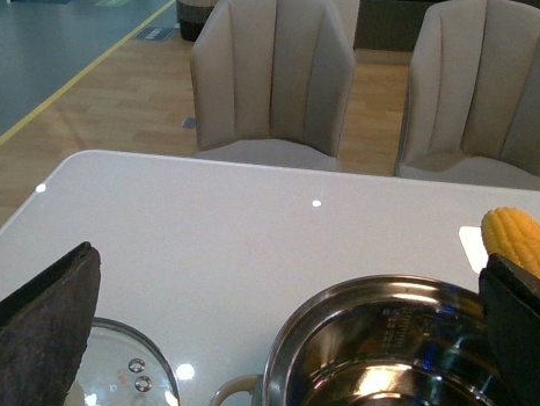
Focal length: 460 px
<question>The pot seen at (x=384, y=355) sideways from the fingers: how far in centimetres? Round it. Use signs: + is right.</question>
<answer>11</answer>
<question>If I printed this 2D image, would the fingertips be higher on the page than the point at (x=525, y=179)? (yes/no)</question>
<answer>No.</answer>
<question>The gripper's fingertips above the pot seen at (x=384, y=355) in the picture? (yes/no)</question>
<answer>Yes.</answer>
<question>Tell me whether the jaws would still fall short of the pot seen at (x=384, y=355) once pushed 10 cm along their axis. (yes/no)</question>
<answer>Yes.</answer>
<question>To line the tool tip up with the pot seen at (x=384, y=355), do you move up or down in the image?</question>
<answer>down</answer>
